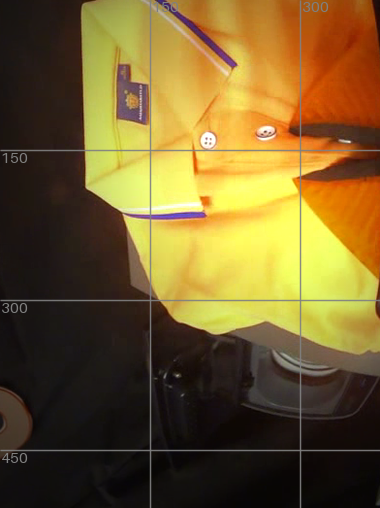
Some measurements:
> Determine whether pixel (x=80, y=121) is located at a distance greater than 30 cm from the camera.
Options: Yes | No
Yes
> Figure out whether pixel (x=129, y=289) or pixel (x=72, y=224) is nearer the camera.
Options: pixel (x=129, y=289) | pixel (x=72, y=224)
pixel (x=72, y=224)
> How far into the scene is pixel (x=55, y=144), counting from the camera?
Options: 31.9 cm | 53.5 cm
53.5 cm
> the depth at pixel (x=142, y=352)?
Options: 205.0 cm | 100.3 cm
100.3 cm
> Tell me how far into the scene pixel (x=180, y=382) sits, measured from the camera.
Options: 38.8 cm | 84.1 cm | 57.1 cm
38.8 cm
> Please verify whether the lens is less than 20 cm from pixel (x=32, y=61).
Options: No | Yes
No
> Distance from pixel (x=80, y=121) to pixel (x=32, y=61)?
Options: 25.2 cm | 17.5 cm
17.5 cm
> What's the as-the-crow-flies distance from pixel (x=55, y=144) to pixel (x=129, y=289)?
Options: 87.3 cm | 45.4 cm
45.4 cm
